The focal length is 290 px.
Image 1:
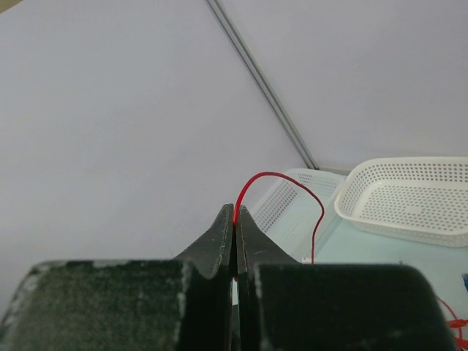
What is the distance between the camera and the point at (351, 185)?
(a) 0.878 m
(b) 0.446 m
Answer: a
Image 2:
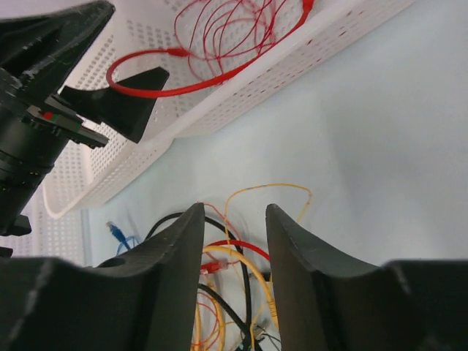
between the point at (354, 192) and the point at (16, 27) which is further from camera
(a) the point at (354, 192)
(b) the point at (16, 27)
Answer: a
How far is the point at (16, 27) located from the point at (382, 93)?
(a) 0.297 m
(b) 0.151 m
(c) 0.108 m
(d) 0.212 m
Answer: a
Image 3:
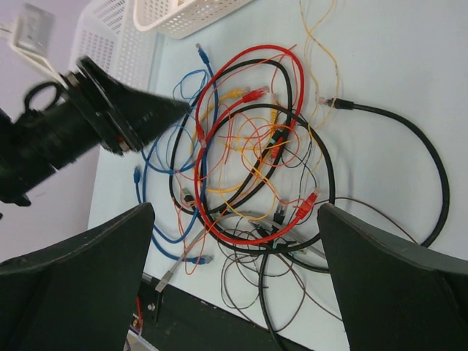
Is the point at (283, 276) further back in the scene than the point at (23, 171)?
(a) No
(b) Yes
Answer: b
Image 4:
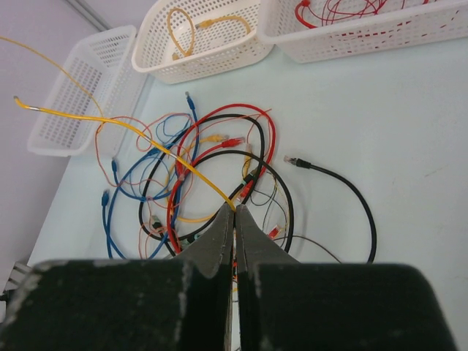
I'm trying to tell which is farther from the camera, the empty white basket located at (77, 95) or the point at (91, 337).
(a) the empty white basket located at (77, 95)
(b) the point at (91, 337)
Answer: a
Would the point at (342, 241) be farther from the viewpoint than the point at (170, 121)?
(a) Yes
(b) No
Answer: b
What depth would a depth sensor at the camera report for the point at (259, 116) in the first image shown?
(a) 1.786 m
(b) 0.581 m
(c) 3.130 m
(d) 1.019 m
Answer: d
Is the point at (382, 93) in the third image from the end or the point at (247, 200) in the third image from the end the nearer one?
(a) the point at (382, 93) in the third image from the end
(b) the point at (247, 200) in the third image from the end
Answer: a
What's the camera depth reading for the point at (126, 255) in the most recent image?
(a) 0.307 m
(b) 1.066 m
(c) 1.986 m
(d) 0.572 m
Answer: d
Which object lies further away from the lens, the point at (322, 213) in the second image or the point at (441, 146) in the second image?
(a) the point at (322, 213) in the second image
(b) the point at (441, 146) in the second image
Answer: a
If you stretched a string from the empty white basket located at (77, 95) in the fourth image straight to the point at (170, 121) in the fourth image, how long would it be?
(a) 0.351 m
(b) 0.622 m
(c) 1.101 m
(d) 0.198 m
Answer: a
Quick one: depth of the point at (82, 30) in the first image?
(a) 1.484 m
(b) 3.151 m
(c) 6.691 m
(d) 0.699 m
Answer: d
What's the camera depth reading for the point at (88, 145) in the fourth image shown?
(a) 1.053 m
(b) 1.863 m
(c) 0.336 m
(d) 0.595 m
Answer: d
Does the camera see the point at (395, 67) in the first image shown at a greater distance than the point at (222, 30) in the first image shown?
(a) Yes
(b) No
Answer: b
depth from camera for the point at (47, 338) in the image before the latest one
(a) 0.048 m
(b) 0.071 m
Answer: b
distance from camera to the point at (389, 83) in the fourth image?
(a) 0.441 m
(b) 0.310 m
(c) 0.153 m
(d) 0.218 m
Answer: a
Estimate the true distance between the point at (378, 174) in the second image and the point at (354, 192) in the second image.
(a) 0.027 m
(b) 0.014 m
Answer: a
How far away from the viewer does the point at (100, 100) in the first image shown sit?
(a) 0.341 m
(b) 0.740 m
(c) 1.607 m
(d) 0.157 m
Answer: b
